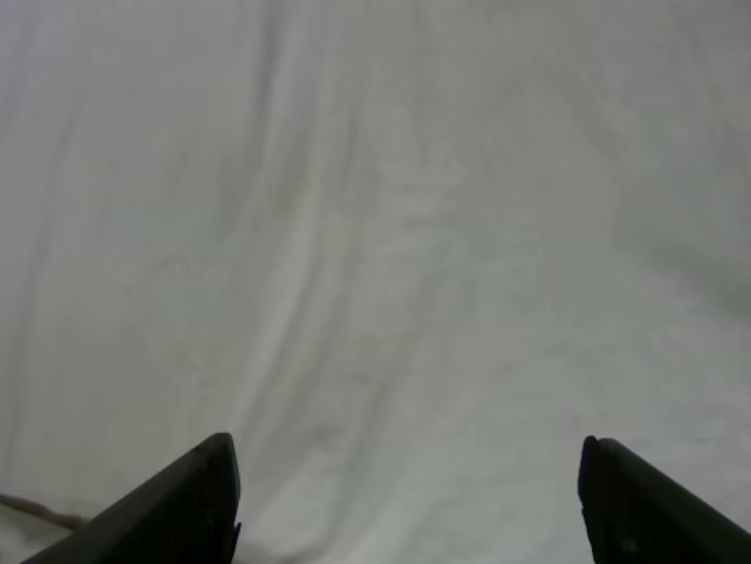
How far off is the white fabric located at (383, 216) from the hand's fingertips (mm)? 126 millimeters
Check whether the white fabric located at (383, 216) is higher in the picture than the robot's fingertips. yes
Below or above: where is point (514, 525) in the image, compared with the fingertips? below
